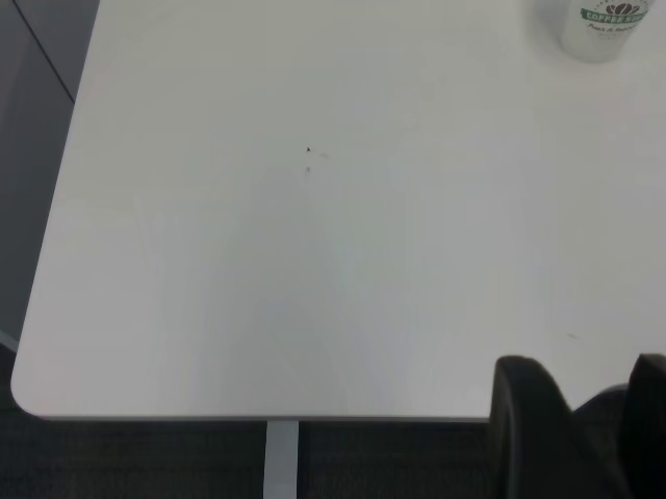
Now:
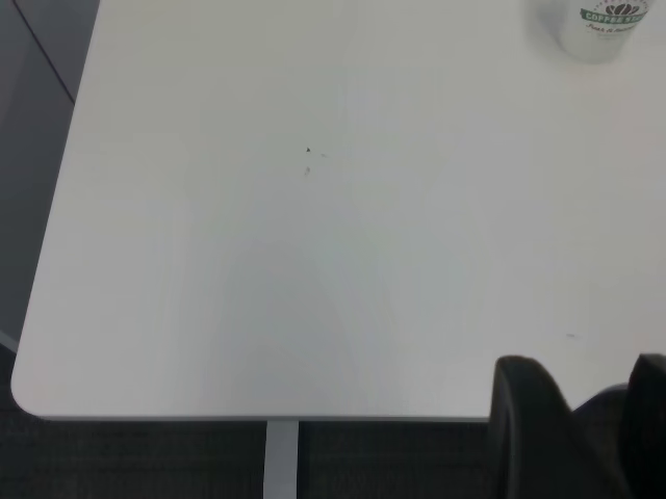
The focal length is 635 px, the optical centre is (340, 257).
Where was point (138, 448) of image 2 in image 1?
[138, 448]
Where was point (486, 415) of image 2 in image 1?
[486, 415]
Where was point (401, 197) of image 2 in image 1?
[401, 196]
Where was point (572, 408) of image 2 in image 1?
[573, 408]
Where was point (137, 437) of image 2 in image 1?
[137, 437]
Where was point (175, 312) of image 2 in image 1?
[174, 312]
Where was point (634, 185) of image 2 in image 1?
[634, 185]
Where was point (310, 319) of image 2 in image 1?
[310, 319]
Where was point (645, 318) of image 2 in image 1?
[646, 319]
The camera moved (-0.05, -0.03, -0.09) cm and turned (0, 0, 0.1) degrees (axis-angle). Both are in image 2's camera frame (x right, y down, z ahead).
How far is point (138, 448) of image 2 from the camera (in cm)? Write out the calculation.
Same point in image 1: (138, 448)
Lens distortion: small
With the camera's turn undone = (138, 448) rotated by (0, 0, -0.1) degrees = (138, 448)
Shift in x = 138 - 138 = 0 px, too small to triangulate
Estimated depth ≈ 128.3 cm
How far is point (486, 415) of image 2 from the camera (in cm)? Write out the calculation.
Same point in image 1: (486, 415)
Lens distortion: small
With the camera's turn undone = (486, 415) rotated by (0, 0, -0.1) degrees = (486, 415)
Shift in x = 486 - 486 = 0 px, too small to triangulate
Estimated depth ≈ 45.6 cm
